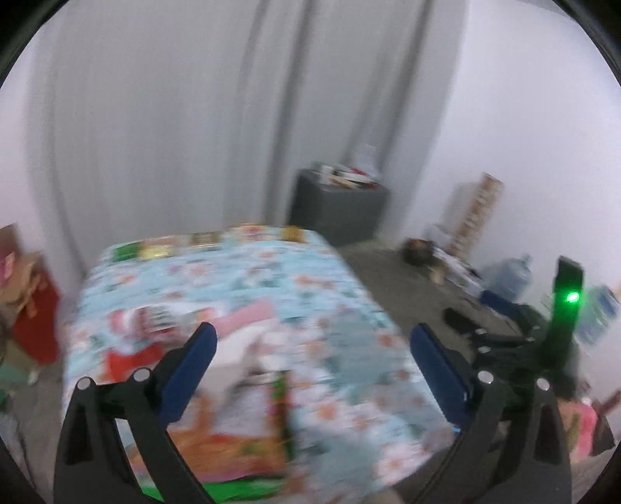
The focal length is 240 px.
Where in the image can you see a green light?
(574, 297)

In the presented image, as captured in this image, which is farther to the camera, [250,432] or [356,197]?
[356,197]

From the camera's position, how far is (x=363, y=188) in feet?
4.389

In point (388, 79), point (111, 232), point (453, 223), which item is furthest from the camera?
point (453, 223)

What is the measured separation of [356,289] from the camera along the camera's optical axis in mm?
506

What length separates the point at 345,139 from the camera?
1.374 meters

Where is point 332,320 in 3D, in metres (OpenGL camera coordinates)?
(0.040, -0.108, -0.421)

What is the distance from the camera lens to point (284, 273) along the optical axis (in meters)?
0.492

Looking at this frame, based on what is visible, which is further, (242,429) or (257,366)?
(257,366)

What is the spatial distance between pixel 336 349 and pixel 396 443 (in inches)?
7.30

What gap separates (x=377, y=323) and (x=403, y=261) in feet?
3.948

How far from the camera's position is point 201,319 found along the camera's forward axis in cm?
30.0

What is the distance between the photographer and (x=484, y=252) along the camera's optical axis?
4.786ft

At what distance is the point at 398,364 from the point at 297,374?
0.592 ft

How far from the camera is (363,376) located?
0.340m

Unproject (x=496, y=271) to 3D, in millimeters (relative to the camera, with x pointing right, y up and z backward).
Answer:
(1389, -82, -1381)

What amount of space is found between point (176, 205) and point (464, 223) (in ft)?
6.005

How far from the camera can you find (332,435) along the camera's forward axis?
0.253 metres
